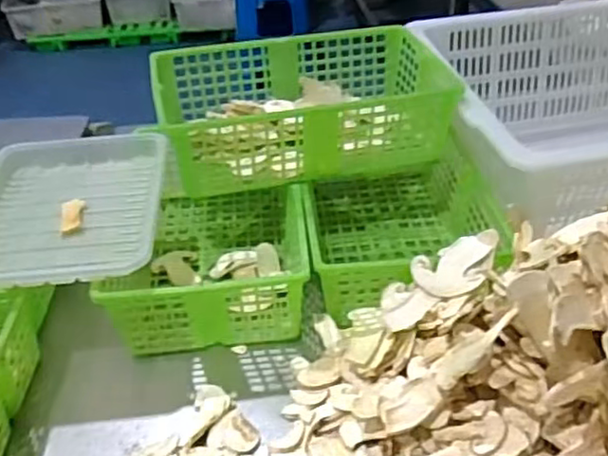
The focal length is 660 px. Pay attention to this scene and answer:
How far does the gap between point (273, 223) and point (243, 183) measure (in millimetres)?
144

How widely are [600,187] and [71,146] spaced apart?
71.9 cm

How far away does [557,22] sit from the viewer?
1.02 metres

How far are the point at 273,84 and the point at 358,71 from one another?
12.4 cm

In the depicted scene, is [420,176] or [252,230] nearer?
[252,230]

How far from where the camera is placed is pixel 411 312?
0.65 m

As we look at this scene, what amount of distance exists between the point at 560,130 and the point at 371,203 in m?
0.37

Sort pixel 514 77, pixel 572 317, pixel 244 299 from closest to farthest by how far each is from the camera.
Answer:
pixel 572 317
pixel 244 299
pixel 514 77

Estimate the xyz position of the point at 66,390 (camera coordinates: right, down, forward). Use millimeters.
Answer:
(-251, 172, 701)

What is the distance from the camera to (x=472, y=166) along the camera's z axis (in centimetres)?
80.7

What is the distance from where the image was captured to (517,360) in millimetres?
577

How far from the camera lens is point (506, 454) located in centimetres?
54.8

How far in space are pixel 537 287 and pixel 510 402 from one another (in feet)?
0.37

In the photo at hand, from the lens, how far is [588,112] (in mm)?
1065

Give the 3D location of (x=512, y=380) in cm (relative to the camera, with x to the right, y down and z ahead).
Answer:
(18.4, 13.5, 57.0)

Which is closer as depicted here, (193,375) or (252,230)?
(193,375)

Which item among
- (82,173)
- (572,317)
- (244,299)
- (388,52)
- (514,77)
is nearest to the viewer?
(572,317)

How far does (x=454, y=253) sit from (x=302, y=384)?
0.20 meters

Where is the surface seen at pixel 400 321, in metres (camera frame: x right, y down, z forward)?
(0.096, 0.093, 0.646)

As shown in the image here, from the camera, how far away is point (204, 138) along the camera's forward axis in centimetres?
72.7

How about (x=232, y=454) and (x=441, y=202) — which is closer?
(x=232, y=454)

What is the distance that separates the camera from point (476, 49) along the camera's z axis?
999 mm

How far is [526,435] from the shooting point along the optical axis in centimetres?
55.6
